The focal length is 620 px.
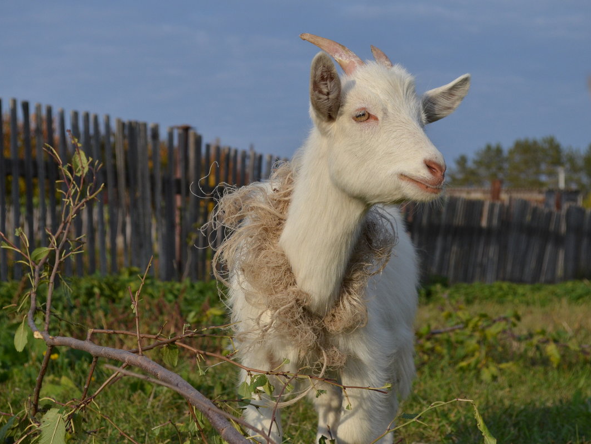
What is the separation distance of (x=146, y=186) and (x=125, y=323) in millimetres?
2970

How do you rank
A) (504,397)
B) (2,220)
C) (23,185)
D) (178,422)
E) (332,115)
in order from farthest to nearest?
(23,185) → (2,220) → (504,397) → (178,422) → (332,115)

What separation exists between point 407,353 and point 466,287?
717 cm

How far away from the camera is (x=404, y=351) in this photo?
3.57 m

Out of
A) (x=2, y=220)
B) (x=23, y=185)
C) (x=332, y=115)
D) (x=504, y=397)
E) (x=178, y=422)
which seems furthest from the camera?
(x=23, y=185)

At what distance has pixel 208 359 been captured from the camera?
4664 millimetres

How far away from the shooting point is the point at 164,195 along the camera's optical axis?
8036 millimetres

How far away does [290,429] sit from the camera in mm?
3608

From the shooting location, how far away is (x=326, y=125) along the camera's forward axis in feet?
8.46

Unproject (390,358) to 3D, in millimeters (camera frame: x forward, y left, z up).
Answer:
(3008, -463, -669)

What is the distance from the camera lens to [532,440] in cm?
349

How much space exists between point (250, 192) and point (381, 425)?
130 centimetres

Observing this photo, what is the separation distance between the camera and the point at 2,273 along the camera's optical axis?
20.8 ft

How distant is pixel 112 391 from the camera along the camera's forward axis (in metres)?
3.71

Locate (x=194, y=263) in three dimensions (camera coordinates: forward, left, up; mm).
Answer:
(8094, 1321, -541)

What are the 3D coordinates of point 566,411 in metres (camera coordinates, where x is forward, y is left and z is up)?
(3.98, -1.76, -1.23)

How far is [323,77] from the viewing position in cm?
242

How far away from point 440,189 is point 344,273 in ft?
1.90

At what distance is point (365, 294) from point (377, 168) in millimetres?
635

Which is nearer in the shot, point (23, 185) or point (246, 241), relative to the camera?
point (246, 241)

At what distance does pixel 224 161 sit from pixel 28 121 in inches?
118

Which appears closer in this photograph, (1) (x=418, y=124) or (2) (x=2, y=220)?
(1) (x=418, y=124)

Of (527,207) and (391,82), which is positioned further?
(527,207)
